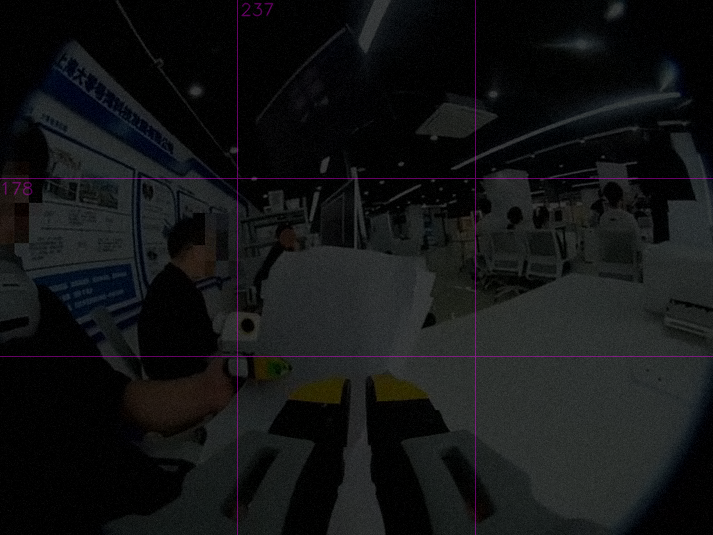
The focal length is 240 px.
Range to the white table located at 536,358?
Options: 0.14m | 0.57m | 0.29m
0.29m
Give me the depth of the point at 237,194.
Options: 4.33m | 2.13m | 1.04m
4.33m
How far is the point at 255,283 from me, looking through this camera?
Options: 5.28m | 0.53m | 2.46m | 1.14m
2.46m
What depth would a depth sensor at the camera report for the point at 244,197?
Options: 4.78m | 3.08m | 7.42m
4.78m
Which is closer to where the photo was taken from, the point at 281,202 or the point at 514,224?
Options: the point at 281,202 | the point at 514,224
the point at 514,224
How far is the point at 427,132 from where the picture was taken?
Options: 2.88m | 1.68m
2.88m
